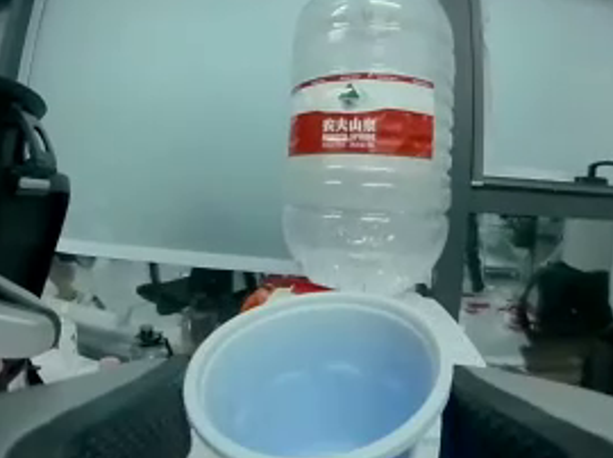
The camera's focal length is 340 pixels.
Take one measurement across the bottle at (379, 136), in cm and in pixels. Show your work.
True span ≈ 19.9 cm
Edge pixels: (291, 132), (449, 140)
Span in the image = √((449 - 291)² + (140 - 132)²) = 158 px
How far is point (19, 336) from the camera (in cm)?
14.5
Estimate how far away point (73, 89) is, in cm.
107.3
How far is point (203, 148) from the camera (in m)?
1.003
